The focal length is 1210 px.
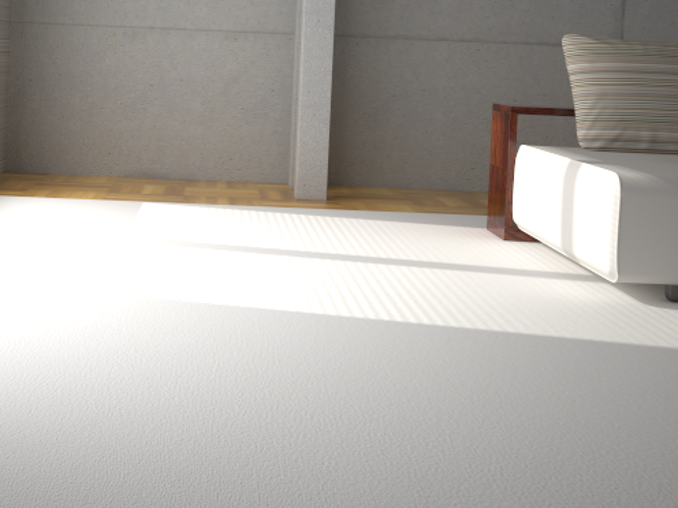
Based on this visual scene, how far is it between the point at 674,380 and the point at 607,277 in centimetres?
128

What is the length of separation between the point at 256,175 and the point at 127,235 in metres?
2.85

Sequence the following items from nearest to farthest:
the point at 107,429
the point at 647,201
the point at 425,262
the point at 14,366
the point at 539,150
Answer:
the point at 107,429
the point at 14,366
the point at 647,201
the point at 425,262
the point at 539,150

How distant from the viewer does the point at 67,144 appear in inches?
339

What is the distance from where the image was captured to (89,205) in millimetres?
7043

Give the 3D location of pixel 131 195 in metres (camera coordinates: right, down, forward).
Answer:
(-1.31, -0.36, 7.60)

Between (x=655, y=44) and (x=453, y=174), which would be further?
(x=453, y=174)

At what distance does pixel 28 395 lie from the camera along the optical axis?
10.7 ft

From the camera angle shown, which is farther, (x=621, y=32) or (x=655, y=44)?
(x=621, y=32)

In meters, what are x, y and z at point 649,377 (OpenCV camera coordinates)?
(0.94, 0.37, 3.90)

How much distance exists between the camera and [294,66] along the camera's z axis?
839cm

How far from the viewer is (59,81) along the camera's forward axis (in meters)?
8.52

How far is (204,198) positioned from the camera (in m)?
7.67

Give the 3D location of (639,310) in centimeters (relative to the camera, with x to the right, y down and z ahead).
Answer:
(116, 21, 493)

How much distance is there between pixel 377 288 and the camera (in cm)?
504

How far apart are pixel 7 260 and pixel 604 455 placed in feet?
9.68

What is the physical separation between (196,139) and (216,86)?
1.36 ft

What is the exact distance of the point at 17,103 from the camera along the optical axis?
8515 millimetres

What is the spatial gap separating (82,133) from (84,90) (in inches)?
12.1

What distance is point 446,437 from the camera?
3160 millimetres

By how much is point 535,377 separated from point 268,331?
91 cm

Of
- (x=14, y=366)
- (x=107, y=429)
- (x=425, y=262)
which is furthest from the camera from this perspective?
(x=425, y=262)

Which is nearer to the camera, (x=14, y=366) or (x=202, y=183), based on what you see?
(x=14, y=366)
